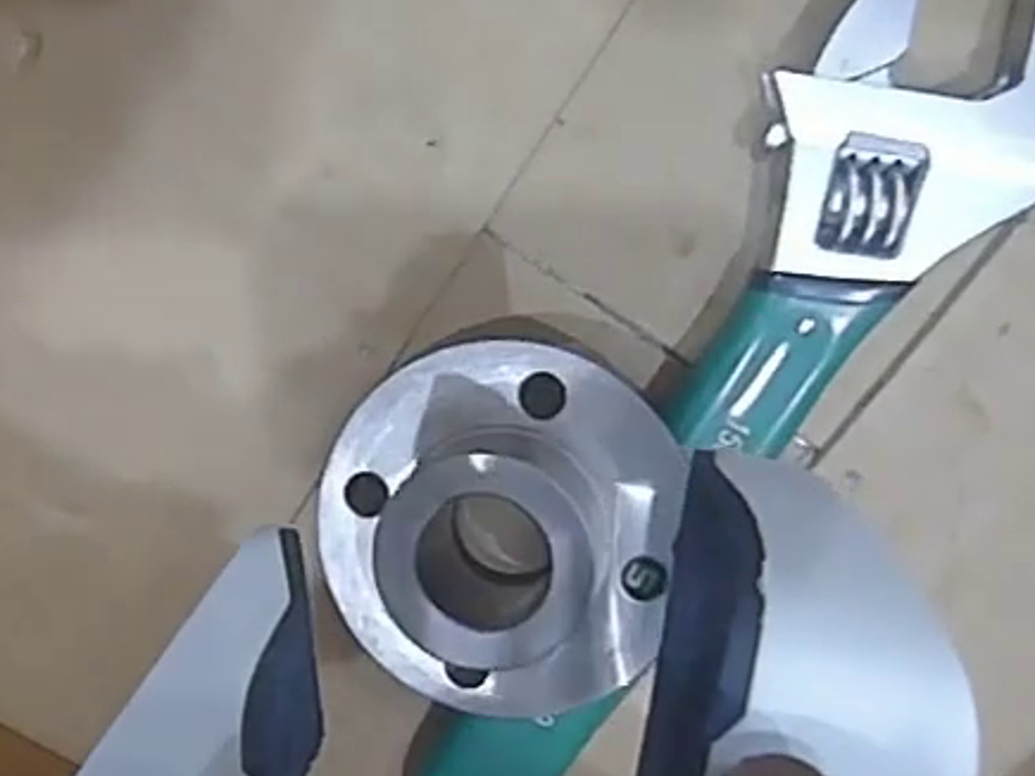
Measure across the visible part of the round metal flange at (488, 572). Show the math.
True span ~ 5.5 cm
Edges: (467, 711), (524, 339)
Span in pixels = sqrt((524 - 467)**2 + (711 - 339)**2) = 376 px
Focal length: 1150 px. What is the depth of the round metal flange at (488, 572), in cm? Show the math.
Distance = focal length * true span / span in pixels = 1150 * 5.5 / 376 = 16.8 cm
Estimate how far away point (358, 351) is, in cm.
17.0
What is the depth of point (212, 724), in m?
0.102
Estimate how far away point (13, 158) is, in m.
0.159
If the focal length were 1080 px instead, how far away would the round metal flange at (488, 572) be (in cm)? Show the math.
Distance = focal length * true span / span in pixels = 1080 * 5.5 / 376 = 15.8 cm
